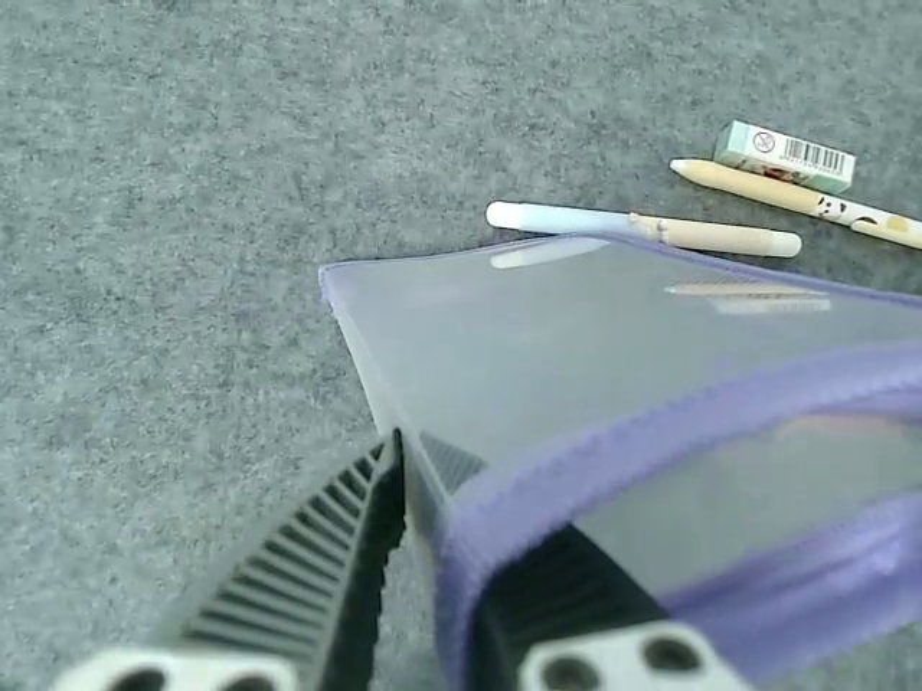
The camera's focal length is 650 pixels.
Lengthwise, the small pale-green block comes in at around 6.1cm.
For the small pale-green block, the width is 2.0cm.
Measured point to point, the white pen @ (641, 229) and the pencil @ (800, 206) are 7.5cm apart.
